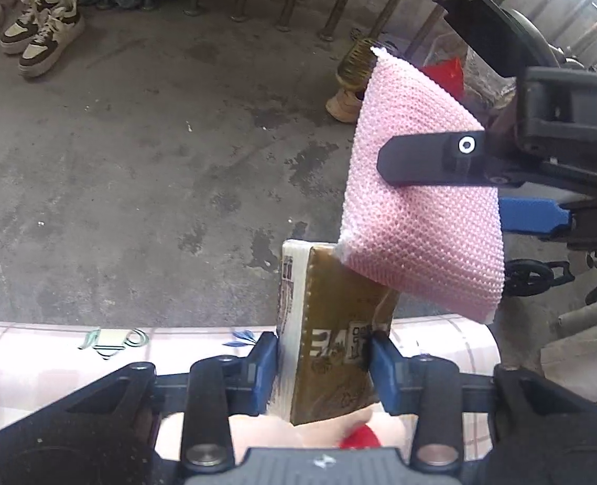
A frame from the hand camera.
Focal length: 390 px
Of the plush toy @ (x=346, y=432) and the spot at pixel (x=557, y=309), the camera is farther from the spot at pixel (x=557, y=309).
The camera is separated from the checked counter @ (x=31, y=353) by 26 cm.
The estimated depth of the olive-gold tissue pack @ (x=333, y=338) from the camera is 12 cm.
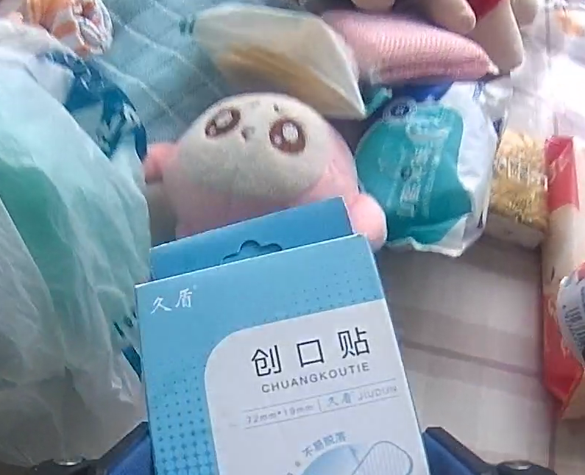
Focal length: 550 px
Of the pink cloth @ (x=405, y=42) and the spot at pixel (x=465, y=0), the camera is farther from the spot at pixel (x=465, y=0).
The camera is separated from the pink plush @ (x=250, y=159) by 24 cm.
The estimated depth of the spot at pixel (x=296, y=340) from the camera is 12 cm.
